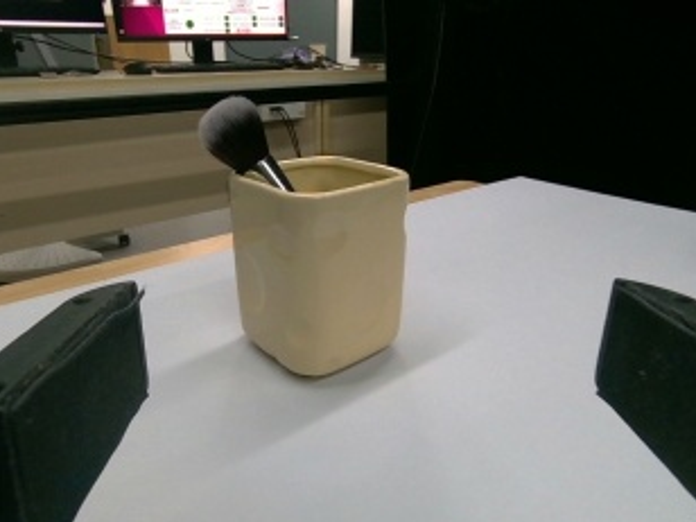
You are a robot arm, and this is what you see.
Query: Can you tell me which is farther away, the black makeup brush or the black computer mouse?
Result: black computer mouse
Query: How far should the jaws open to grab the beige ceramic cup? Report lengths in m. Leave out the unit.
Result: 0.097
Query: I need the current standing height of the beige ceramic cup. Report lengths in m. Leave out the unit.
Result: 0.110
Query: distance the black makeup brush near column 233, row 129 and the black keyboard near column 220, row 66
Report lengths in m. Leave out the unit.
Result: 1.551
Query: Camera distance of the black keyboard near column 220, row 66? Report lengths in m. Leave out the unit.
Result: 1.653
